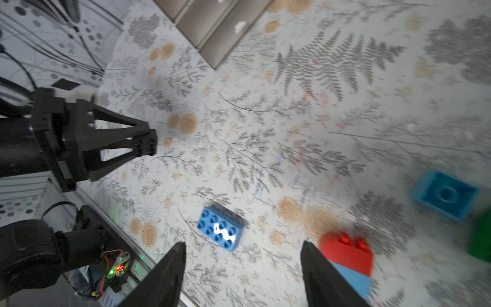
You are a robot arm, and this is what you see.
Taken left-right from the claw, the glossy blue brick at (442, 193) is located 0.184 metres right.
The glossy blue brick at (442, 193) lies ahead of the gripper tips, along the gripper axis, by 0.066 metres.
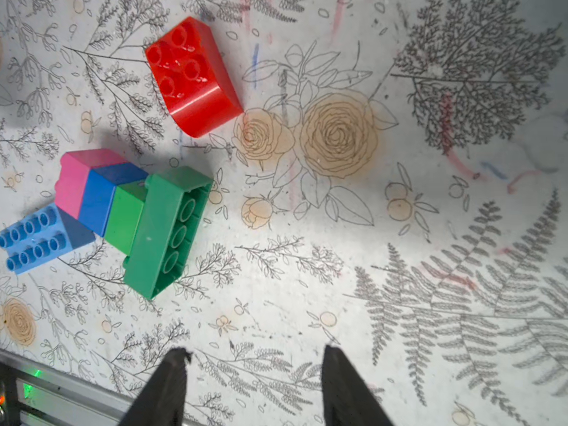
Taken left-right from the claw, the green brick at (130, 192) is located 0.066 metres left.
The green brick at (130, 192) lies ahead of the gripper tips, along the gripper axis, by 0.087 metres.
